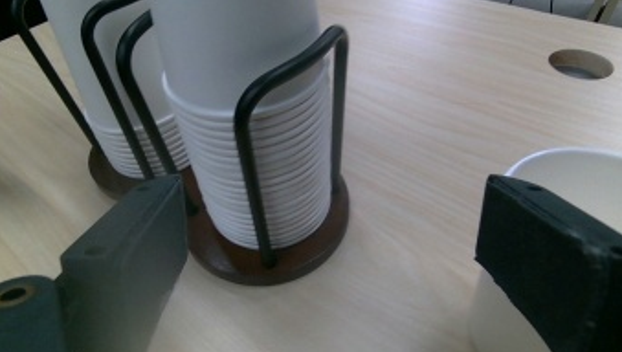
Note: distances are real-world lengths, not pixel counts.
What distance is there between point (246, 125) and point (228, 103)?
16mm

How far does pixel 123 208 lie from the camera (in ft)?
0.264

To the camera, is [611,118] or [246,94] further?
[611,118]

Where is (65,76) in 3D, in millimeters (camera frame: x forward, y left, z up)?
(391, 249, 101)

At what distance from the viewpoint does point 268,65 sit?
14.9 cm

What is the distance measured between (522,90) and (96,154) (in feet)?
1.114

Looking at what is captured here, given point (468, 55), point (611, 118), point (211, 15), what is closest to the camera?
point (211, 15)

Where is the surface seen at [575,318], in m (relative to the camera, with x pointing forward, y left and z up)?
(0.070, -0.046, -0.025)

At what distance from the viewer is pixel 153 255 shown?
77mm

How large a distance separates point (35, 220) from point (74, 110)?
8.0cm

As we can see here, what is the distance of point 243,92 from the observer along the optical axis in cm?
15.2

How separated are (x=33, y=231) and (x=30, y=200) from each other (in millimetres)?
33

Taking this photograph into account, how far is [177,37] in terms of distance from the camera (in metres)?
0.141

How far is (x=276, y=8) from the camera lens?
0.456 feet

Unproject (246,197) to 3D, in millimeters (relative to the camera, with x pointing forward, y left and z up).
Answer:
(193, 31, -10)

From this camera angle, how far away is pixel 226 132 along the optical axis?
0.534 feet

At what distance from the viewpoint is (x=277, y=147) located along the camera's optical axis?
173 mm

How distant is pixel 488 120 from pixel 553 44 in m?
0.137

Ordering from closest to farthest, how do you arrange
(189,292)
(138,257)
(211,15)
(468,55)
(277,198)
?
(138,257), (211,15), (277,198), (189,292), (468,55)

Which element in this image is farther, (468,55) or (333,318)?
(468,55)

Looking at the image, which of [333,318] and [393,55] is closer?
[333,318]

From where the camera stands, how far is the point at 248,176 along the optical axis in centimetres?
16.4

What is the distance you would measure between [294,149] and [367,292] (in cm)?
9.3
